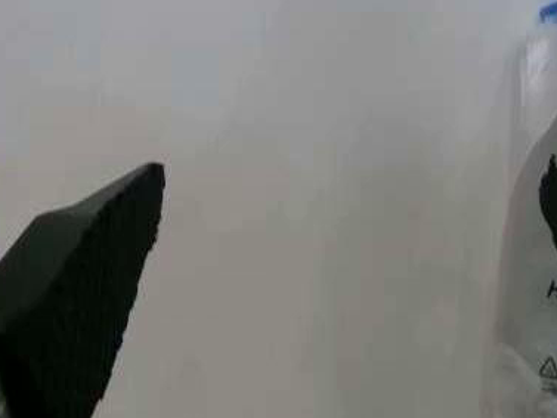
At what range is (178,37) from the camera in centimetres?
51.4

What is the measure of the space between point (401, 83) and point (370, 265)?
152 mm

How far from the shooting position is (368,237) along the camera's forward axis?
1.707ft

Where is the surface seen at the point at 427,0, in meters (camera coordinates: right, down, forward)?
(0.145, -0.152, 0.451)

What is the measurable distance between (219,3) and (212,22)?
17 mm

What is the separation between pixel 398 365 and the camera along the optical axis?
54.8 cm

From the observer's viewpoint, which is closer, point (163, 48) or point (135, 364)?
point (163, 48)

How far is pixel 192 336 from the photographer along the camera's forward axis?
0.597 m

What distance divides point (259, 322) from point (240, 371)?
0.188 feet

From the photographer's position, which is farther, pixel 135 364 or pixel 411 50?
pixel 135 364

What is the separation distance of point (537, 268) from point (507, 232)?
0.129 feet

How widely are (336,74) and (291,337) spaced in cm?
23.5

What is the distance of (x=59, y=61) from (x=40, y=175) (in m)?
0.109

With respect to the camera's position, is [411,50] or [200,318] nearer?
[411,50]

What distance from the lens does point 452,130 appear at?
47.5cm

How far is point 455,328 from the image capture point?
0.523 metres

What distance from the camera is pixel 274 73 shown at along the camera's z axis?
19.72 inches

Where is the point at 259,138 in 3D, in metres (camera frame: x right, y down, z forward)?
(-0.020, -0.058, 0.520)

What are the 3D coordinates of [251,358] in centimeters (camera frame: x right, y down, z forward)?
(-3.1, 13.4, 58.7)

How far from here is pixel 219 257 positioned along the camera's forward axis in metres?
0.565

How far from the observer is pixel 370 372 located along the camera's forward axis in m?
0.558
